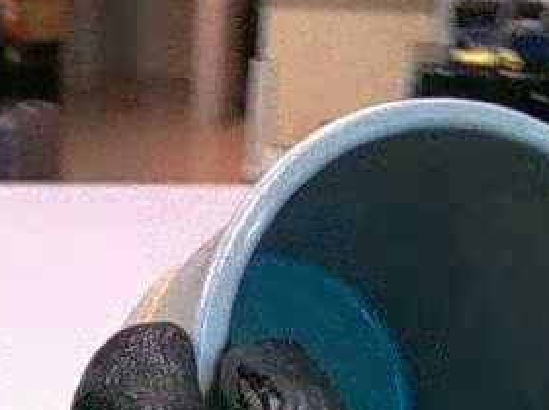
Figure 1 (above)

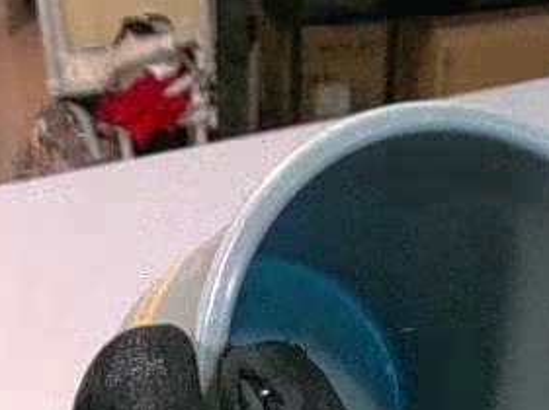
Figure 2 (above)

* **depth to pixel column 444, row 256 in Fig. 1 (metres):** 0.148
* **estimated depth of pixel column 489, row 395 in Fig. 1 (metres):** 0.150
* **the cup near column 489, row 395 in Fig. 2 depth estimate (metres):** 0.143
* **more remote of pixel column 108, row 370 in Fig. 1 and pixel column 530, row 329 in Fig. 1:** pixel column 530, row 329 in Fig. 1
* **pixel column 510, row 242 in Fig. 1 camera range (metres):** 0.137
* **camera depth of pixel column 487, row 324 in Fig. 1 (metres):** 0.149
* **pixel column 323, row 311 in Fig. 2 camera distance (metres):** 0.162
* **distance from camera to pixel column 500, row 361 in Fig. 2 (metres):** 0.140
